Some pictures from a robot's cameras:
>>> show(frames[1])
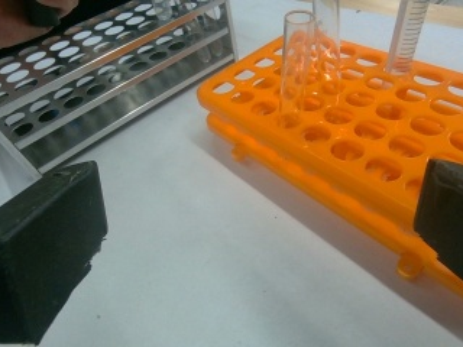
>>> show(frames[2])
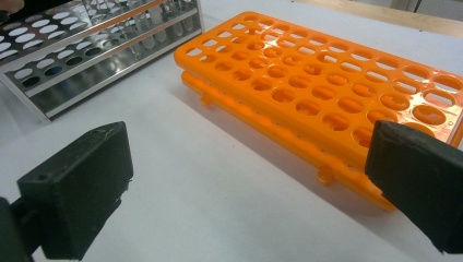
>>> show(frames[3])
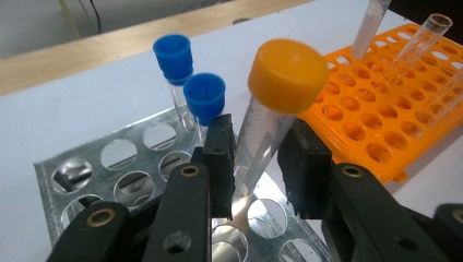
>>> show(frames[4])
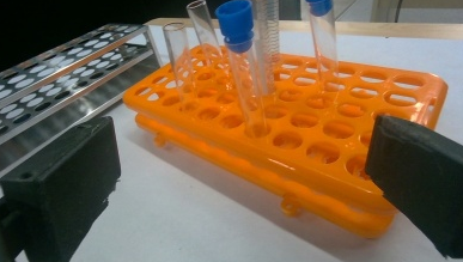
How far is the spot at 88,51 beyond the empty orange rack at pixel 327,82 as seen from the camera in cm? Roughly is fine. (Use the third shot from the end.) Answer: About 8 centimeters.
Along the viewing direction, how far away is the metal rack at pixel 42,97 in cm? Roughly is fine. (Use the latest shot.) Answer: I'd say 29 centimeters.
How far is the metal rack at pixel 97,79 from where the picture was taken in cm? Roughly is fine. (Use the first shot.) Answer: Maybe 30 centimeters.
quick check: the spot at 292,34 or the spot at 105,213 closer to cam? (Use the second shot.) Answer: The spot at 105,213, I think.
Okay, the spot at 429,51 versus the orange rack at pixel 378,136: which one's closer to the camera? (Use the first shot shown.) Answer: The orange rack at pixel 378,136 sits closer.
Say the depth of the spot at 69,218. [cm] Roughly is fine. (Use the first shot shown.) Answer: I'd say 7 centimeters.
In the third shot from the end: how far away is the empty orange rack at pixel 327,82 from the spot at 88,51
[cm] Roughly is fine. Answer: 26 centimeters or so.
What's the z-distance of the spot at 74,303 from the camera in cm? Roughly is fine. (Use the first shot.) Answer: Looks like 20 centimeters.
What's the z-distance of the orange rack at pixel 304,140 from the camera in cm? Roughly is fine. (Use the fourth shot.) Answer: It's about 16 centimeters away.
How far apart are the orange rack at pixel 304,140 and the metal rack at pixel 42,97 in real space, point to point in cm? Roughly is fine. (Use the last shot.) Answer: Around 30 centimeters, point to point.
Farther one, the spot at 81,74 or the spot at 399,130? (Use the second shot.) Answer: It would be the spot at 81,74.
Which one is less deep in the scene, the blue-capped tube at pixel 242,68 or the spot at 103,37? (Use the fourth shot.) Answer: Closer: the blue-capped tube at pixel 242,68
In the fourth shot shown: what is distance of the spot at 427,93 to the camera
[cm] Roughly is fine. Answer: Roughly 17 centimeters.
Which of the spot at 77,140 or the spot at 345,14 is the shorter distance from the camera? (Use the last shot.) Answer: It's the spot at 77,140.
